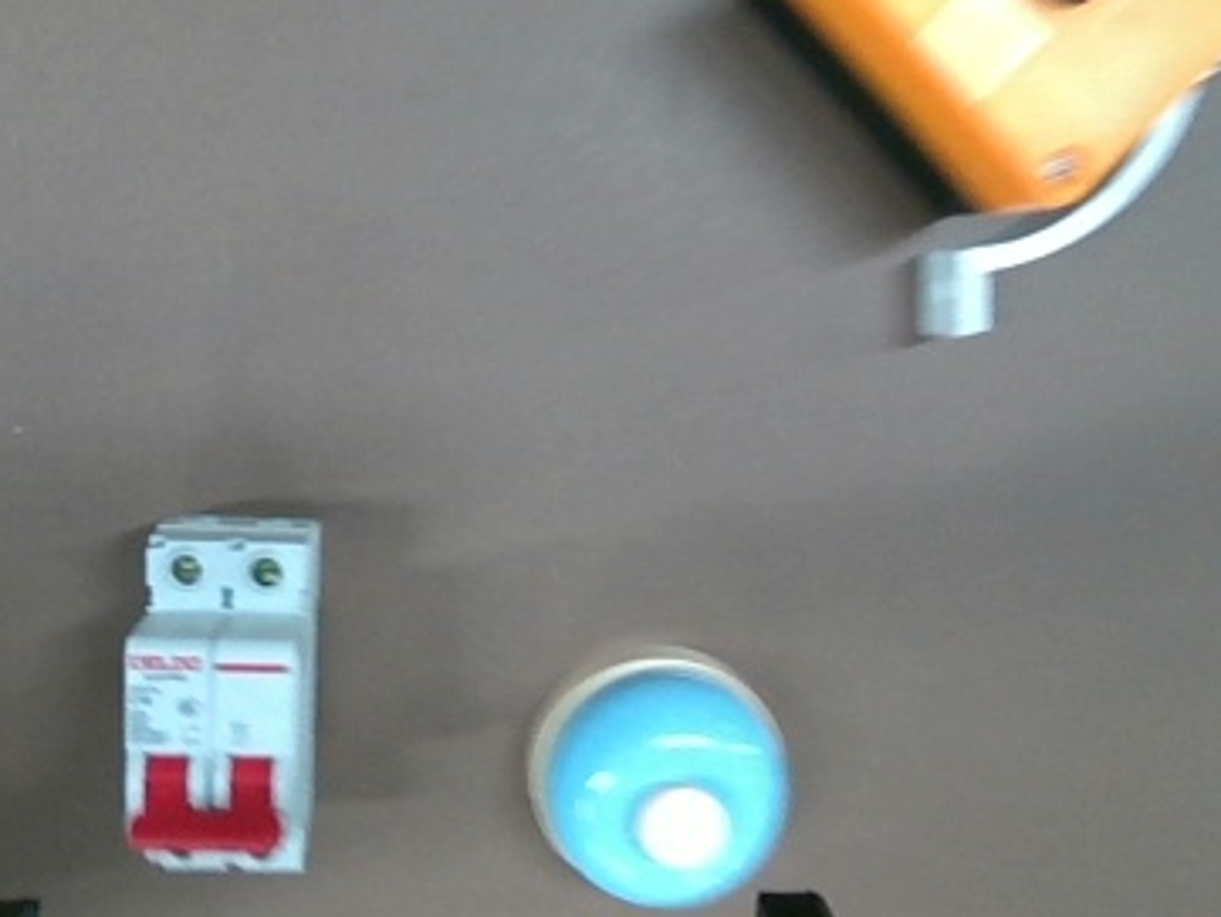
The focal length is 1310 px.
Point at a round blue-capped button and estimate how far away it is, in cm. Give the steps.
Position in the image: (661, 776)
Edge pixels: (533, 815), (785, 752)
Apparent span = √((785 - 533)² + (815 - 752)²) = 260 px
Real span ≈ 6.4 cm
Depth = focal length × real span / apparent span = 1310 × 6.4 / 260 = 32.2 cm
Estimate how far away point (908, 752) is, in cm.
34.8
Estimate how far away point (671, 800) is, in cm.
30.4
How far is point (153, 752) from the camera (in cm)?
26.9
